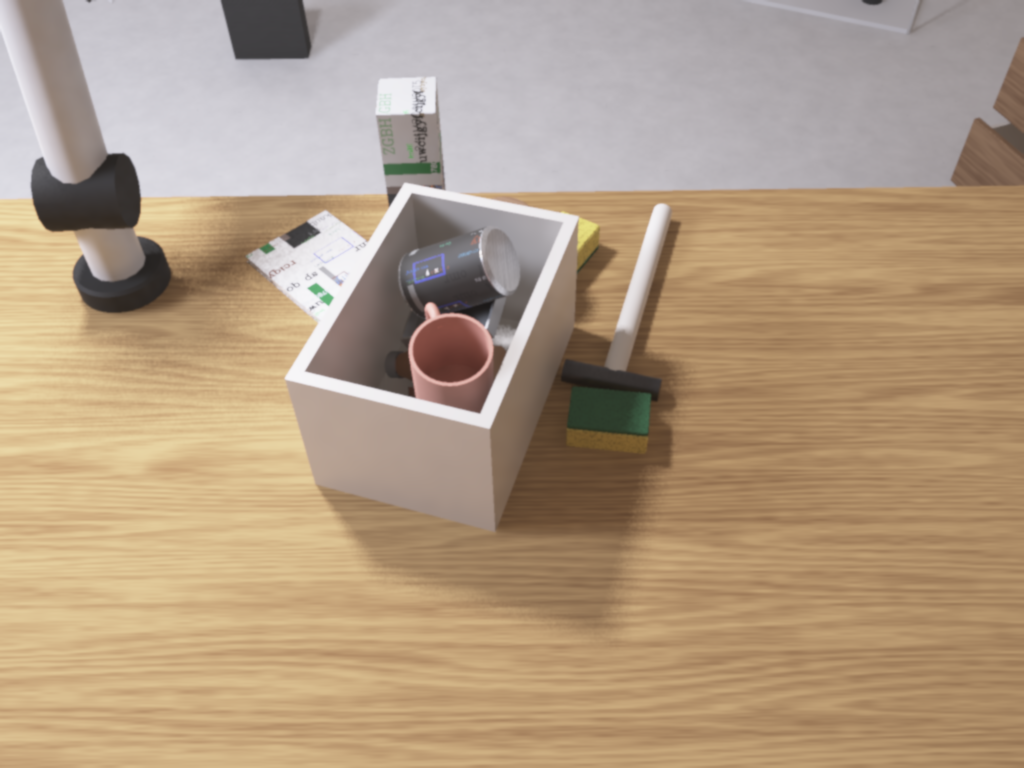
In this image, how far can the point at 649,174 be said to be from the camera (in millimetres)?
2376

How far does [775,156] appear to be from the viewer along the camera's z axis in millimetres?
2413

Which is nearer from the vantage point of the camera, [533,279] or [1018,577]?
[1018,577]

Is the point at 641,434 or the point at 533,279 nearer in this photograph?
the point at 641,434

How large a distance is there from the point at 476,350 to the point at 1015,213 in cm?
79.7

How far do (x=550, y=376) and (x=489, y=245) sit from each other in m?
0.18

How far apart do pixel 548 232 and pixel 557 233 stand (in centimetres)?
1.0

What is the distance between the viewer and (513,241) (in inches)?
43.55

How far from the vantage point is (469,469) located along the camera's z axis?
3.091ft

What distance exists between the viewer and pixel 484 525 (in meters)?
1.01

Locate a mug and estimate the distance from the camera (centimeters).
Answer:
(452,361), 101.9 centimeters

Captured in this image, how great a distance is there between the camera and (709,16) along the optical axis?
2836 mm

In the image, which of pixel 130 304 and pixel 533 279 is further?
pixel 130 304

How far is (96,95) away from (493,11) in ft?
3.65

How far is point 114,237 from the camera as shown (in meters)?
1.17

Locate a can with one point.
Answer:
(460,272)

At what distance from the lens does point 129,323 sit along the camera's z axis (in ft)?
3.98

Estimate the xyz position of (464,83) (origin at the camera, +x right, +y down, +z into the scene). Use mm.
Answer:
(-125, -792, 2638)

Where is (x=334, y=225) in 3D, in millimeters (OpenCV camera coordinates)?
(-232, -207, 1309)
